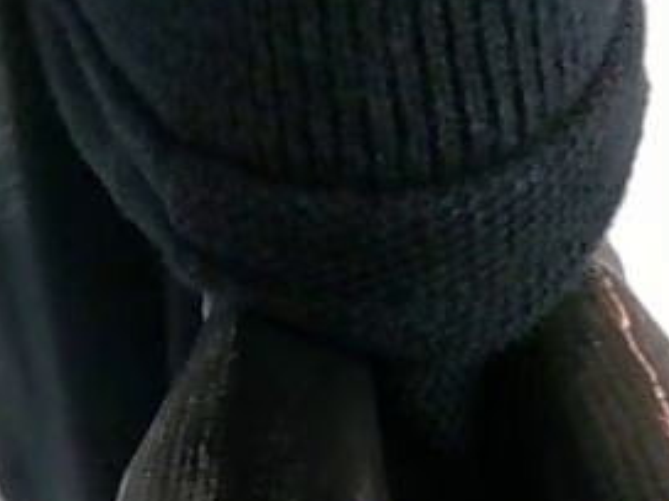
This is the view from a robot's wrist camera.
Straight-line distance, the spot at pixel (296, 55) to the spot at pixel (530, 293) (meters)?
0.02
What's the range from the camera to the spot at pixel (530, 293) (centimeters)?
7
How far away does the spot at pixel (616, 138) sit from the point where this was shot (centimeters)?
7
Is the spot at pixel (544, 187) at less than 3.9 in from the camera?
yes
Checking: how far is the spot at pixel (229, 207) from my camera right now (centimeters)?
6
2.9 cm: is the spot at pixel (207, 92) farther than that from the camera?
yes
